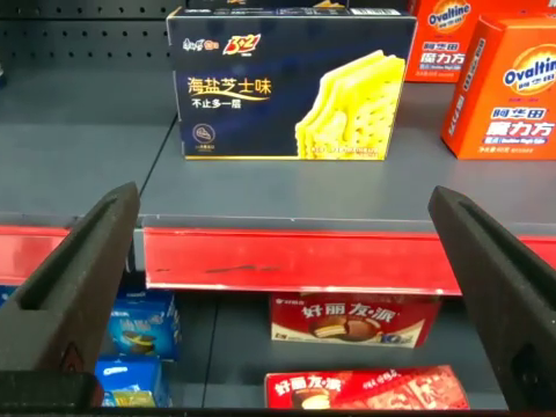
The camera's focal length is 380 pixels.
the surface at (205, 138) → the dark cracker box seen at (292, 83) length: 3 inches
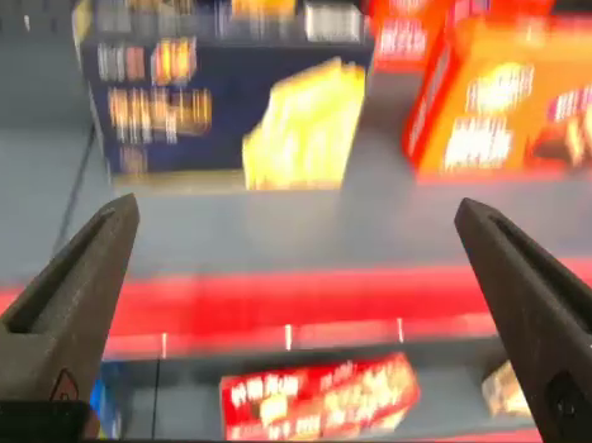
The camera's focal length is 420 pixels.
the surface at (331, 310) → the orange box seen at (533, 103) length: 8 inches
